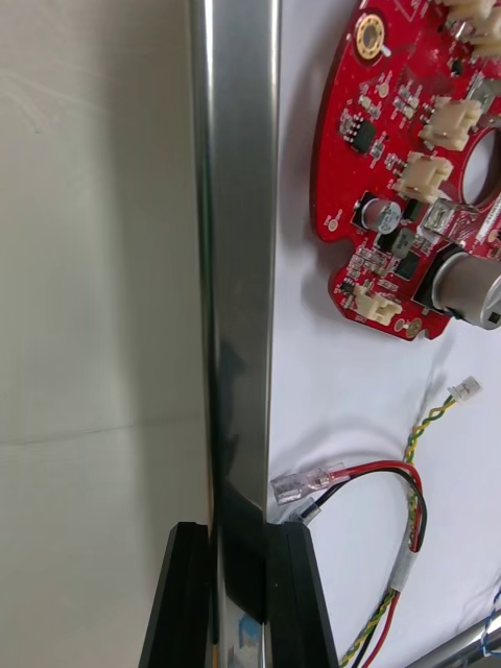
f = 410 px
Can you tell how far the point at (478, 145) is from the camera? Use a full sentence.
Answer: In camera coordinates, the point at (478, 145) has a depth of 13.1cm.
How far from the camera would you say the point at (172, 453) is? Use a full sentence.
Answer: From where the picture was taken, the point at (172, 453) is about 14.2cm away.
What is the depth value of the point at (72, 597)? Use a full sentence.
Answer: Looking through the camera, the point at (72, 597) is about 15.6cm away.
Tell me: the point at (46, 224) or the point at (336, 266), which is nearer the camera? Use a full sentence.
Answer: Out of the point at (46, 224) and the point at (336, 266), closest to the camera is the point at (46, 224).
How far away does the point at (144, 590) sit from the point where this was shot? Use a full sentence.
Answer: From where the picture was taken, the point at (144, 590) is about 16.5cm away.
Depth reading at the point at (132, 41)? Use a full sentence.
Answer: The depth of the point at (132, 41) is 9.2cm.
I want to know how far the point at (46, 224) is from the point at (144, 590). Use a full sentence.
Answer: The point at (46, 224) and the point at (144, 590) sit about 14.5cm from each other.
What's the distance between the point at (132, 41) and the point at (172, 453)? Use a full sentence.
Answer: The point at (172, 453) lies at a distance from the point at (132, 41) of about 11.8cm.
